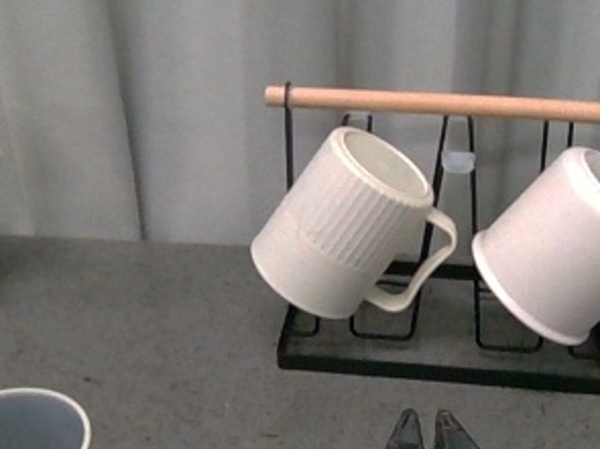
I want to know how far point (x=314, y=330) is from the camera. -> 22.9 in
In three-dimensional space, how far apart are point (x=409, y=234) and point (x=310, y=49)? -> 7.8 in
Which is at less depth: point (x=310, y=49) or point (x=568, y=299)? -> point (x=568, y=299)
